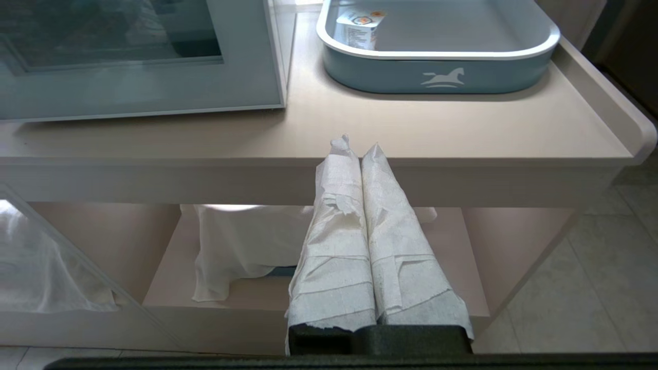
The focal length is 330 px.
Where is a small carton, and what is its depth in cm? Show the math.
Pixel: (357, 28)
Endpoints: (336, 24), (375, 31)
Apparent size = sqrt((375 - 336)**2 + (31 - 24)**2) = 40 px
Real size ~ 6.1 cm
Distance from the camera = focal length * real size / apparent size = 330 * 6.1 / 40 = 50.3 cm
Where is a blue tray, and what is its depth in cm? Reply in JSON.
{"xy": [442, 77], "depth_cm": 44.8}
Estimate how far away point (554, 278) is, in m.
1.212
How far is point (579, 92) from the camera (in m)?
0.456
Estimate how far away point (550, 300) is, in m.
1.164
